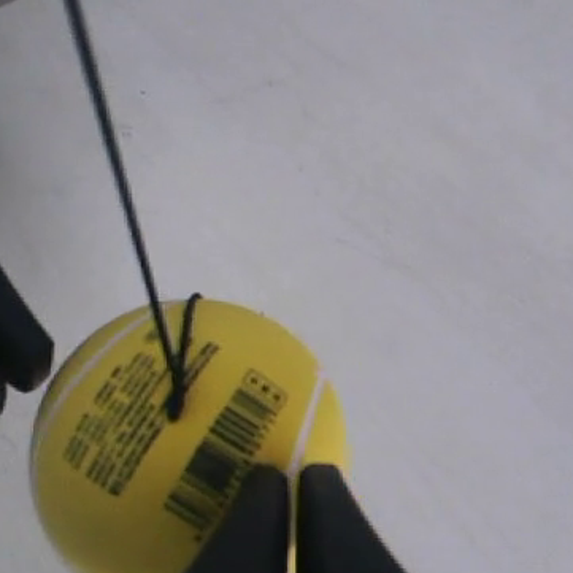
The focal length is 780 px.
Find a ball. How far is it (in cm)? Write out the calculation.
Location: (134, 486)
Edge pixels: (42, 524), (302, 345)
Apparent span = √((302 - 42)² + (524 - 345)²) = 316 px
Physical span ≈ 4.7 cm
Distance = focal length × physical span / apparent span = 780 × 4.7 / 316 = 11.6 cm
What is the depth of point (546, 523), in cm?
22.1
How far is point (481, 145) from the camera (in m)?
0.308
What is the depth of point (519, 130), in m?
0.312
